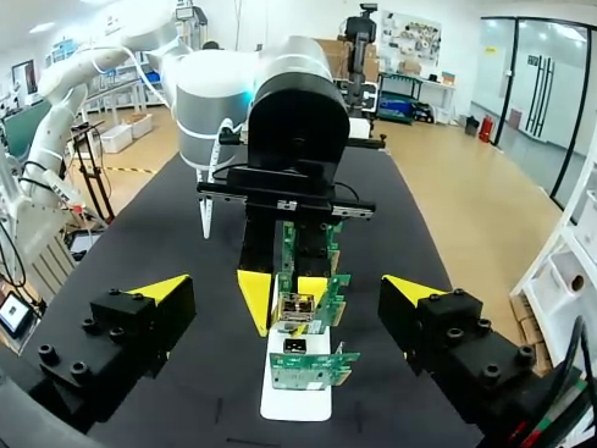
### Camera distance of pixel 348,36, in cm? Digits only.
189.4

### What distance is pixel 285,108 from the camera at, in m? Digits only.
0.150

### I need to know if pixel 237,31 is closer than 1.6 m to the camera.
no

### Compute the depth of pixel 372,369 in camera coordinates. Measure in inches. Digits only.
11.2

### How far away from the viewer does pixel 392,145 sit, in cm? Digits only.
276.4

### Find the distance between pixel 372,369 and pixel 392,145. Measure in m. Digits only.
2.885

